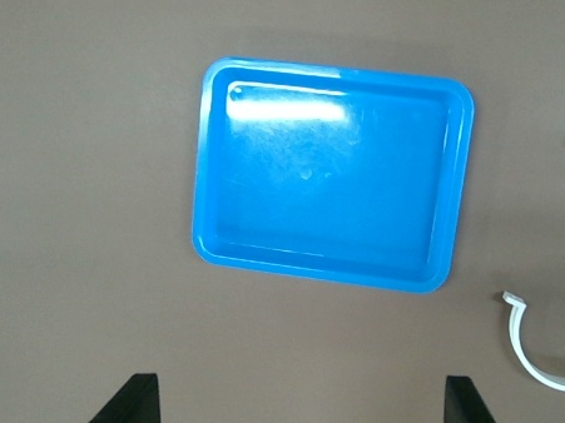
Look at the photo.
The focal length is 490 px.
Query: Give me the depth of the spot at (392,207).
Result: 616 millimeters
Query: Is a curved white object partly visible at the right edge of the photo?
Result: Yes, a curved white object is partly visible at the right edge.
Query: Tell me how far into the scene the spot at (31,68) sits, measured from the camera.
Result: 693 millimeters
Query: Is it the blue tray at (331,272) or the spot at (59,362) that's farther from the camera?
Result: the spot at (59,362)
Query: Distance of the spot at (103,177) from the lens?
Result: 693 millimeters
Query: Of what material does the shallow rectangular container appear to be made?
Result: Glossy plastic
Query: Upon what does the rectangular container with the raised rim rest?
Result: A plain grey-brown surface
